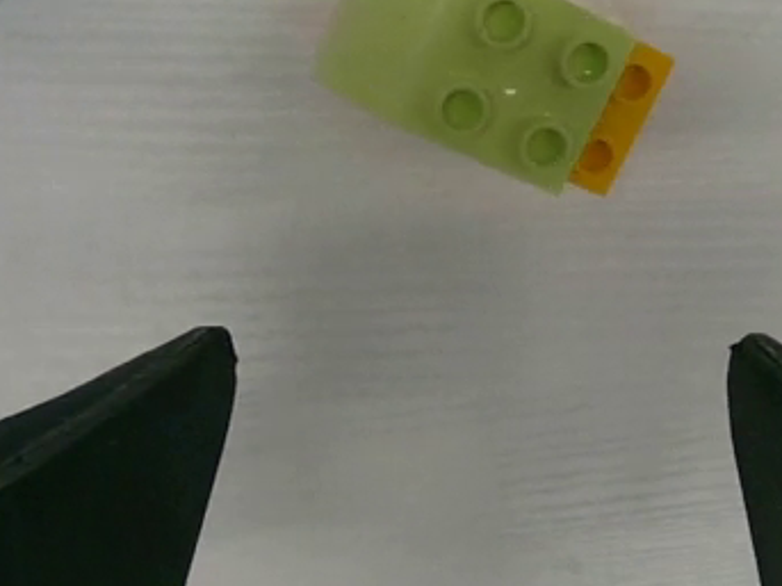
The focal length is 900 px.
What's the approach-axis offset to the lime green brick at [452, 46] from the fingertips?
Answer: 3.9 cm or so.
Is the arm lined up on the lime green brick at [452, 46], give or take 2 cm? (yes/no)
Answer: No.
